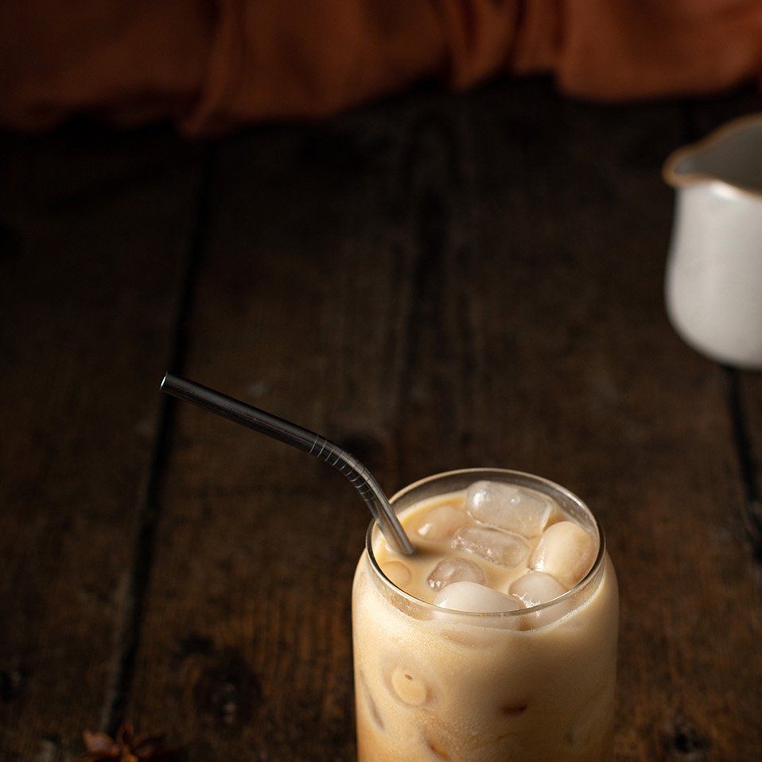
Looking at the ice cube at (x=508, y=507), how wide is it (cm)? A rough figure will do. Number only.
2

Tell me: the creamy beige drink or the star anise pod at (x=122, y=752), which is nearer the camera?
creamy beige drink

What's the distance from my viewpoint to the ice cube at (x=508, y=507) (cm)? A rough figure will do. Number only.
61

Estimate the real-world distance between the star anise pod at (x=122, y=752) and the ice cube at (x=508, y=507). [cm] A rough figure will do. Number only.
16

